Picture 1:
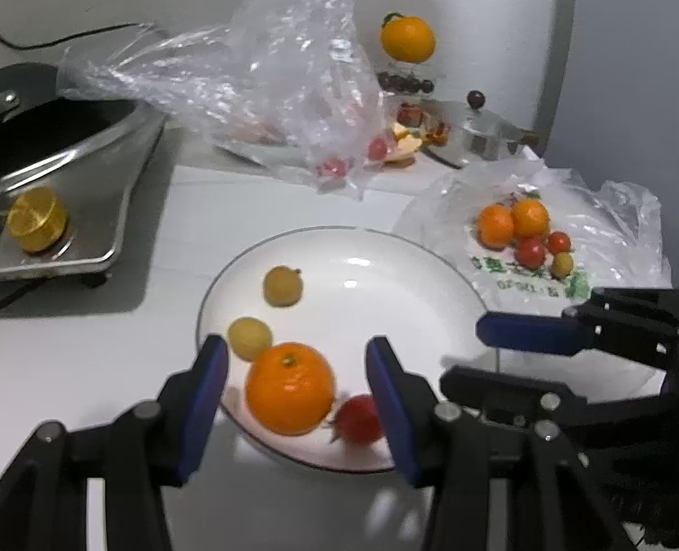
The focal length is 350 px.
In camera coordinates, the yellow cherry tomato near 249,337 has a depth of 18.0 cm.
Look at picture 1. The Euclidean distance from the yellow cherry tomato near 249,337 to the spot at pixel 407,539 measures 13.8 cm.
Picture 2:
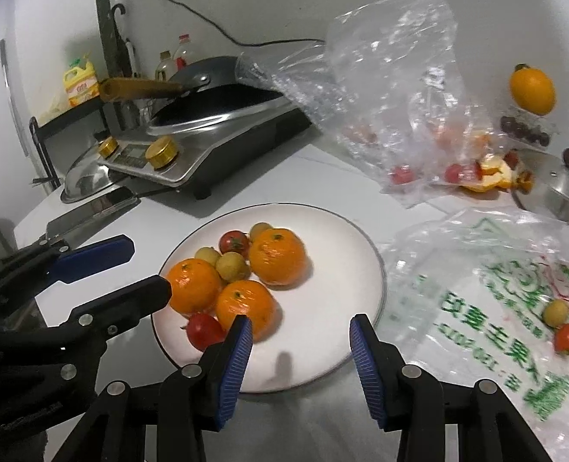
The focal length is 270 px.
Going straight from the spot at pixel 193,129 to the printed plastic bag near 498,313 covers 42.6 cm.
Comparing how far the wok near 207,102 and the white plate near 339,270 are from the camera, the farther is the wok.
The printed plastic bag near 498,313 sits 16.0 cm from the camera.
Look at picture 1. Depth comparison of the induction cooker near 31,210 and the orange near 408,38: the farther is the orange.
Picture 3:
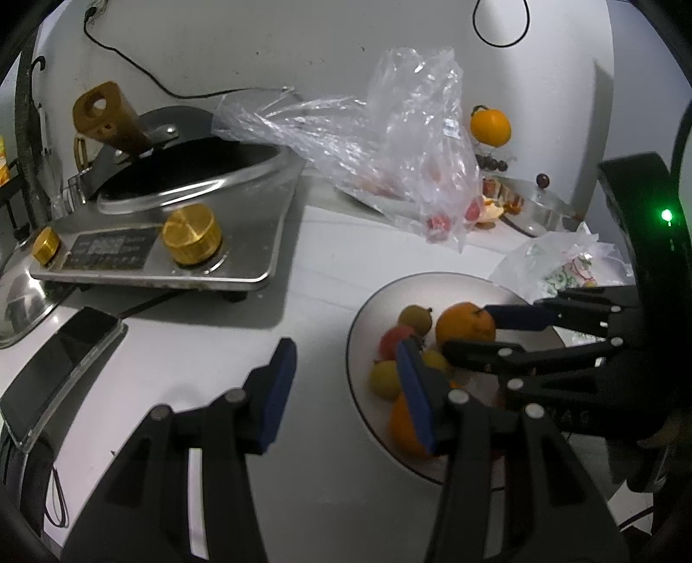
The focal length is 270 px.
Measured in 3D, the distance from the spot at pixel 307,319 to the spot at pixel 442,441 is 16.4 cm.
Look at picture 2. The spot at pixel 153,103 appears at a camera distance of 49.5 cm.
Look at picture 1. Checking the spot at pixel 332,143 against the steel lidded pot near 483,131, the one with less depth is the spot at pixel 332,143.
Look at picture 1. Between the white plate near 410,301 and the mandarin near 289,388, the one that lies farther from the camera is the white plate.
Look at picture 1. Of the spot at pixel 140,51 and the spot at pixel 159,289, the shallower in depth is the spot at pixel 159,289.
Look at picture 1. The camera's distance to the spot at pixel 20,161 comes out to 19.0 cm.
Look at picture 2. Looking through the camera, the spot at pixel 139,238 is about 30.3 cm away.
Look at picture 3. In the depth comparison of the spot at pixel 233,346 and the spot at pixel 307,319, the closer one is the spot at pixel 233,346.
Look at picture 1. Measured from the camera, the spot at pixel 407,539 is 13.2 cm away.
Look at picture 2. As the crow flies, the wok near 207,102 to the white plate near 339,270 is 35.6 cm.
